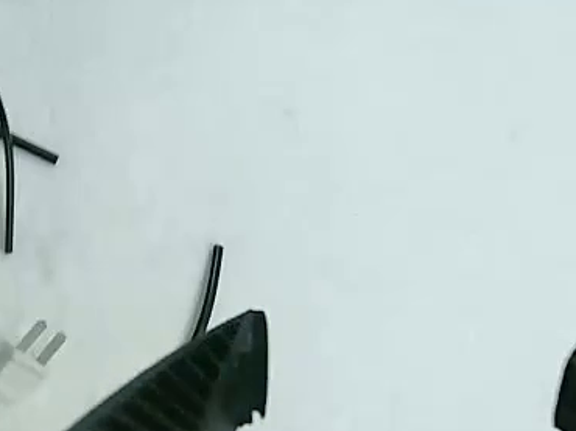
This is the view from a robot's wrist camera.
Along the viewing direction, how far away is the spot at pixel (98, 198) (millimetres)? 346 mm
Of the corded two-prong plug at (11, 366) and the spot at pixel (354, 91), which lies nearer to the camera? the corded two-prong plug at (11, 366)
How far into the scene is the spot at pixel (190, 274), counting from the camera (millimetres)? 353 mm
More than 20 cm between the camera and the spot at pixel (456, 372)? yes
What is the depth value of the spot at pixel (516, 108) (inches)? 17.6 in
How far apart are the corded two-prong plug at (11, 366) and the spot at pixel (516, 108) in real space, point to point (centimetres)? 32.7 cm
